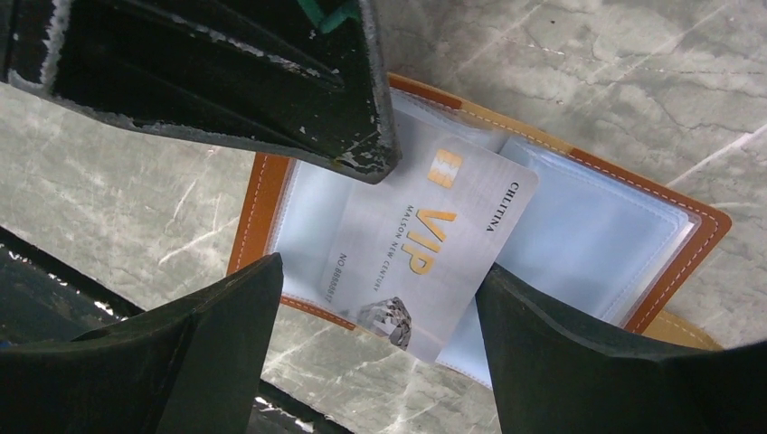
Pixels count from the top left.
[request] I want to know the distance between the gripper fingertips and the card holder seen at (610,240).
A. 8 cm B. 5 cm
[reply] A.
